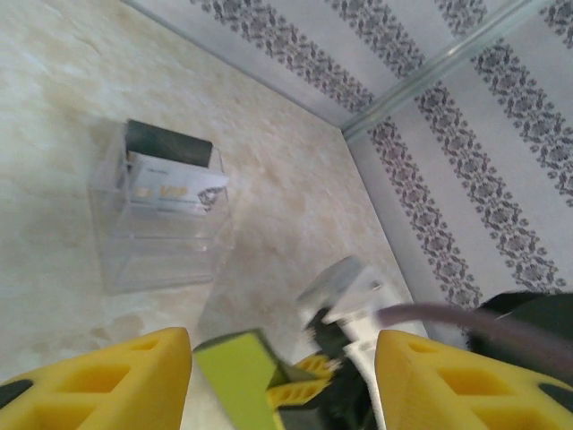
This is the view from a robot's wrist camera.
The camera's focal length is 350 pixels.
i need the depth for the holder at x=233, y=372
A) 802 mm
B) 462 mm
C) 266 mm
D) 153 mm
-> C
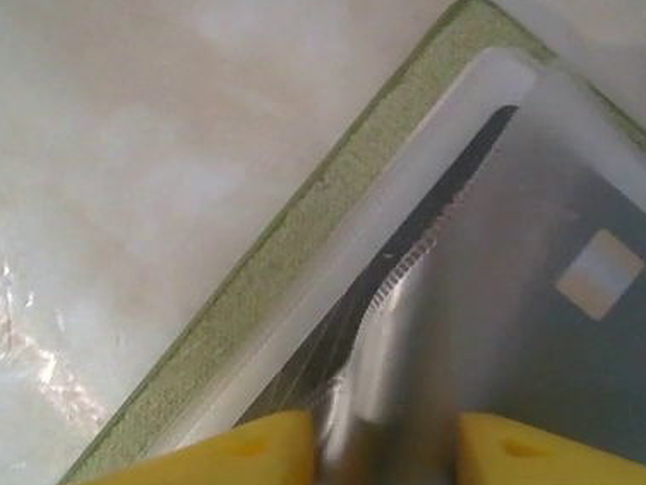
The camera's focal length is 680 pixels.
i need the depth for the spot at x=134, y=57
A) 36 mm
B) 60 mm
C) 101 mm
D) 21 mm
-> C
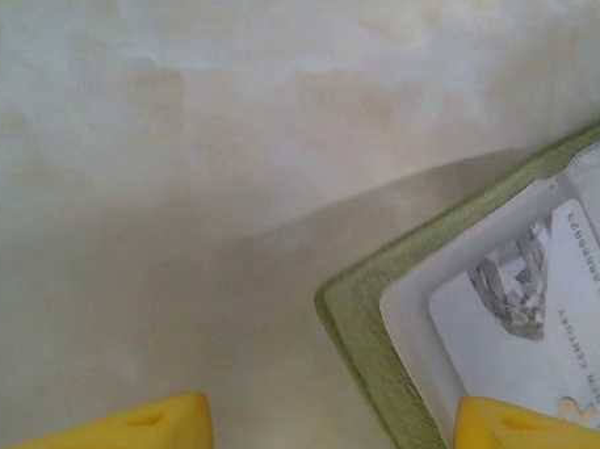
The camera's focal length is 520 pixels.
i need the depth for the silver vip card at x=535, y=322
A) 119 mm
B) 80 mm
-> A
